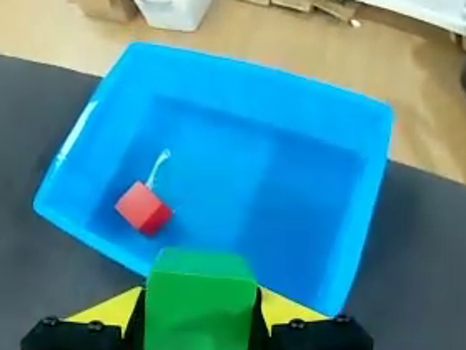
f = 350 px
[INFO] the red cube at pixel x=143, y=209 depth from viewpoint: 26.6 cm
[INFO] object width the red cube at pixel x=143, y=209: 4.0 cm
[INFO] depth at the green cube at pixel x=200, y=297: 10.2 cm
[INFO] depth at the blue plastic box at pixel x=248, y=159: 30.0 cm
